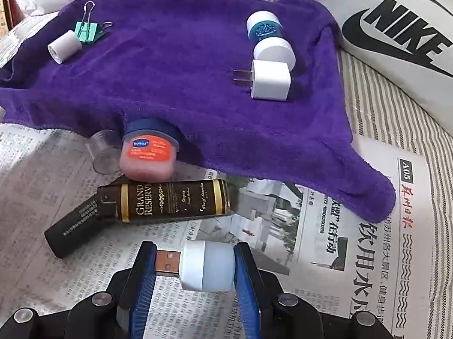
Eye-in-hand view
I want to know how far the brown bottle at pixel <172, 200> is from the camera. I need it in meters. It's roughly 0.154m from the lens.
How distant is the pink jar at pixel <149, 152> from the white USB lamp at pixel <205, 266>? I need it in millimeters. Around 77mm.
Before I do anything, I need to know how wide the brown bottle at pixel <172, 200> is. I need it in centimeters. I'd say 2.3cm.
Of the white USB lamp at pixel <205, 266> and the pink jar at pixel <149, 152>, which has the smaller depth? Closer: the white USB lamp
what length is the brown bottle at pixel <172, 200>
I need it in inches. Roughly 3.1in.
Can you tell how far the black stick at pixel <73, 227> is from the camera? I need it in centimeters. Approximately 15.1cm.
